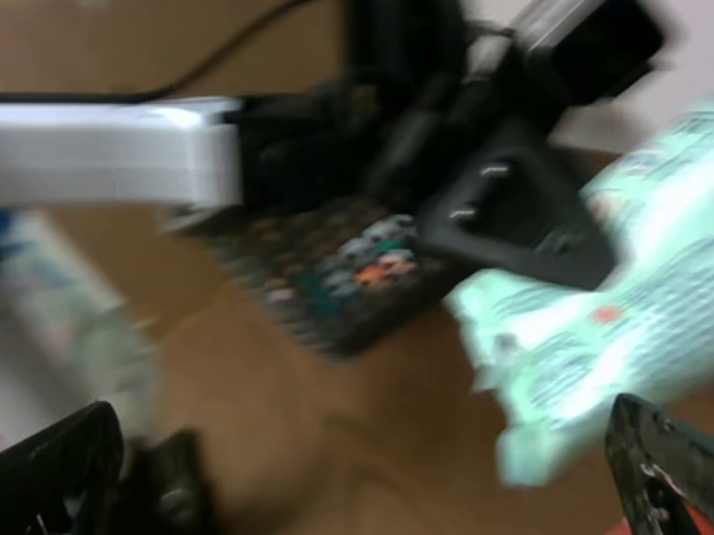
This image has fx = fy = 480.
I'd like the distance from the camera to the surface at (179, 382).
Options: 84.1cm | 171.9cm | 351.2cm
84.1cm
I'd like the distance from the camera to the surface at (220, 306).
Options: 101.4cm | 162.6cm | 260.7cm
101.4cm
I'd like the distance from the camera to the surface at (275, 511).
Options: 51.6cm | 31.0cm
51.6cm
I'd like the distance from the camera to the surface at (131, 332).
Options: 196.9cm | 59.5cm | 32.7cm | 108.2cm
108.2cm
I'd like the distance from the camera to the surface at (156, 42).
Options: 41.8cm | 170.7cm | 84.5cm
84.5cm
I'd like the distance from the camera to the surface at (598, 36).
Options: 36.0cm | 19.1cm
19.1cm
